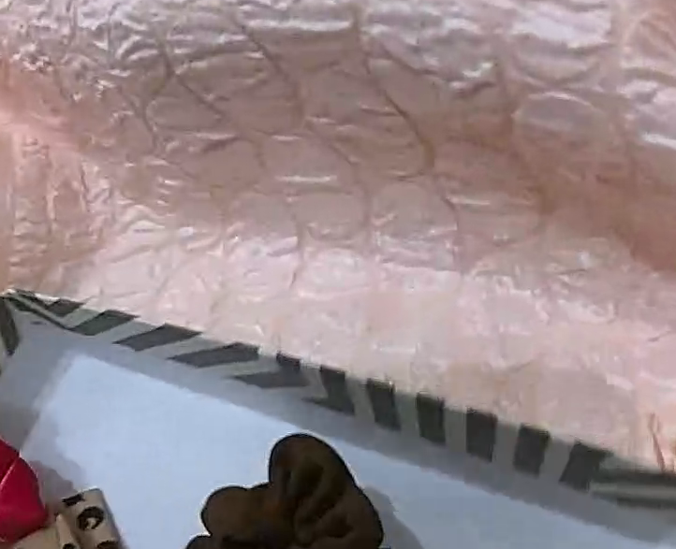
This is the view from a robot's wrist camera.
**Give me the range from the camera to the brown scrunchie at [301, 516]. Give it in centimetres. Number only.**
10.8

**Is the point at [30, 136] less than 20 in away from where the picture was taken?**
Yes

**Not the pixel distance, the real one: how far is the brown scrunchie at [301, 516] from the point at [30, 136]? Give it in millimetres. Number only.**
194

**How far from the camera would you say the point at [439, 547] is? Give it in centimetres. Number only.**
12.3

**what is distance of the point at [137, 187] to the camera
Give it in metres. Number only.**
0.211

